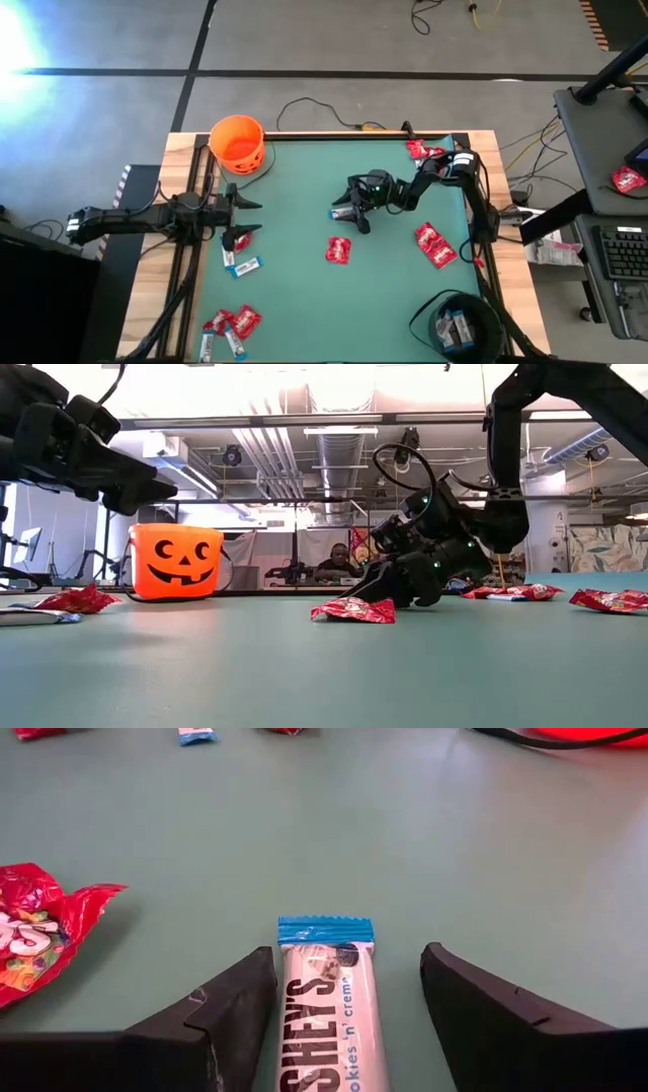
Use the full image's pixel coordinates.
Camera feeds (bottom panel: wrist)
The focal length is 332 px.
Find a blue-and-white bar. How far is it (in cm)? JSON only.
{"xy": [326, 1006], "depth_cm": 9.5}
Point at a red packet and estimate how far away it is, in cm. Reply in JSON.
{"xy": [36, 931], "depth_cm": 10.5}
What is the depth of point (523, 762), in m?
0.211
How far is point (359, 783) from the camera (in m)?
0.191
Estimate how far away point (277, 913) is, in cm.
12.4
